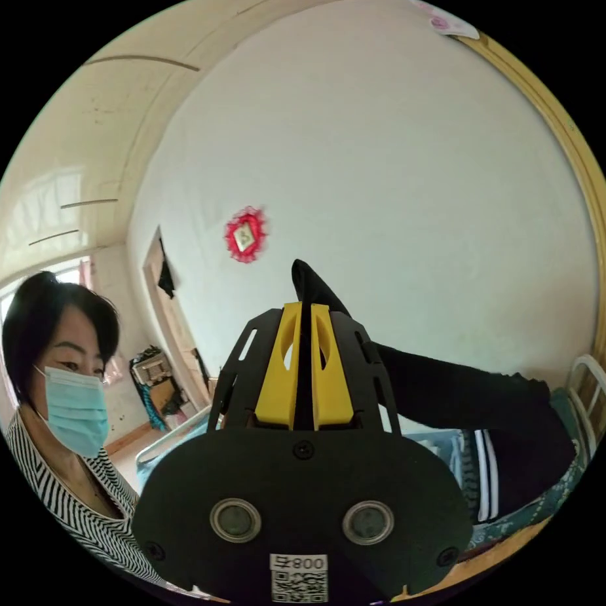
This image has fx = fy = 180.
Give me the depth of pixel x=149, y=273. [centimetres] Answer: 190.1cm.
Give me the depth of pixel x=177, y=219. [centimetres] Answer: 106.0cm.
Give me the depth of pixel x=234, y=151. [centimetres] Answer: 66.4cm.
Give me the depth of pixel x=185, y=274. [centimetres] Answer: 115.3cm.
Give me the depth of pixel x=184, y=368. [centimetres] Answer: 199.5cm.
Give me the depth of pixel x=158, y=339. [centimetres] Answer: 209.8cm.
